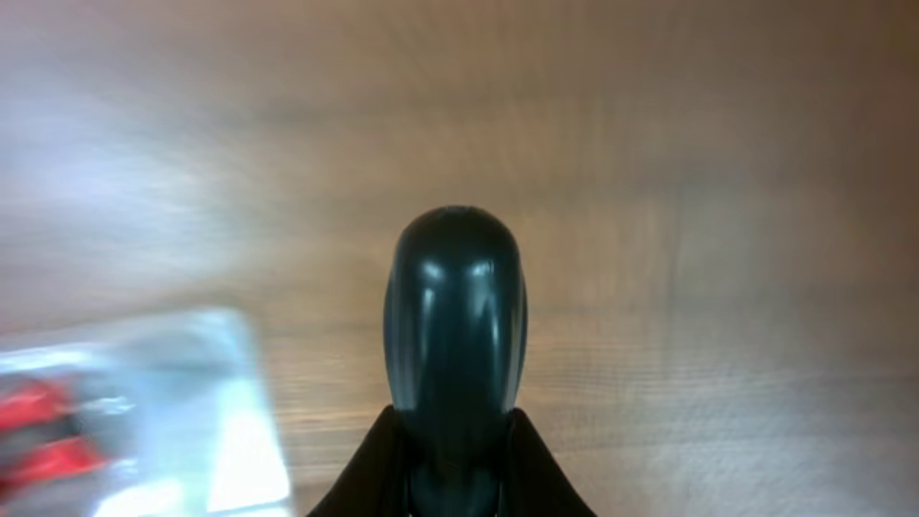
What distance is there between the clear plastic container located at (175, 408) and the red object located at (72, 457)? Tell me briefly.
4.8 cm

